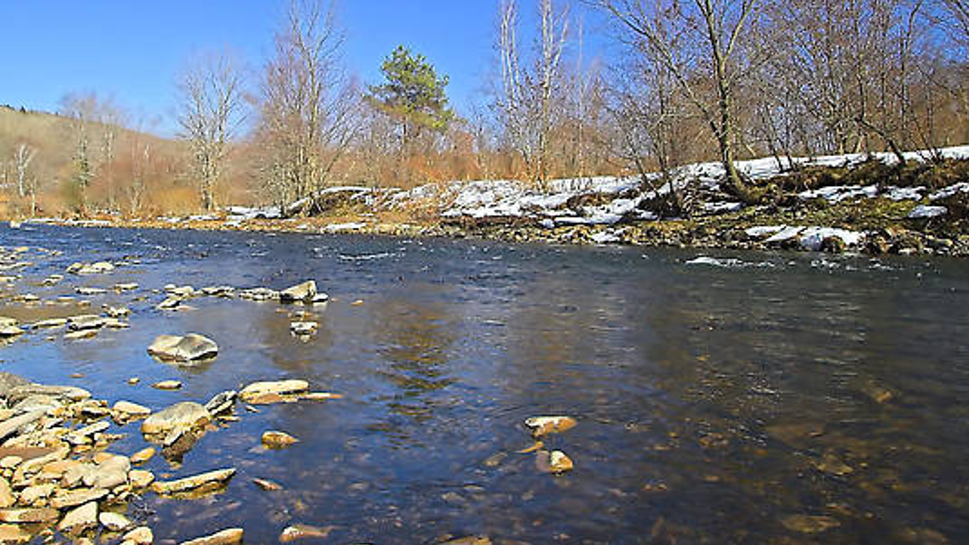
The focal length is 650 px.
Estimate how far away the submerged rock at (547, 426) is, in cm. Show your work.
Edges: (525, 427), (576, 421)
Real span ≈ 35.2 cm
Span in the image = √((576 - 525)² + (427 - 421)²) = 51 px
Depth = focal length × real span / span in the image = 650 × 35.2 / 51 = 448.6 cm
